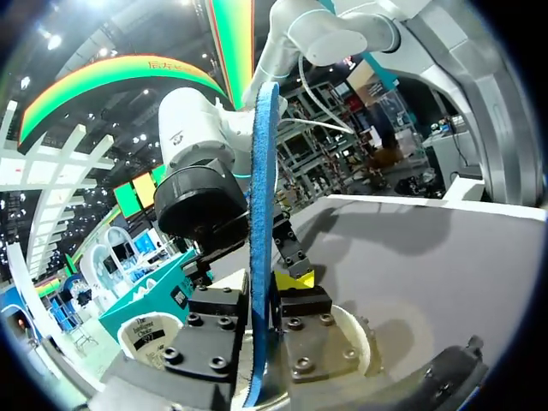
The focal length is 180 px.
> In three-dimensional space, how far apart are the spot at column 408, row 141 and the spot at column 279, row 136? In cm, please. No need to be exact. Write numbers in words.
two hundred sixty-seven centimetres
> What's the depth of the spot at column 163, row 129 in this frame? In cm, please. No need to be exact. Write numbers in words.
twenty-one centimetres
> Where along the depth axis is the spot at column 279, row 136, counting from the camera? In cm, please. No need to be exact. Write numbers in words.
two hundred twenty-one centimetres
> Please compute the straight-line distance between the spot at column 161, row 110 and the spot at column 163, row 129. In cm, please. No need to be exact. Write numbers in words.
six centimetres
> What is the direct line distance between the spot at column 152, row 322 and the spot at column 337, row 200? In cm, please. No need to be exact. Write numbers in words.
seventy-four centimetres
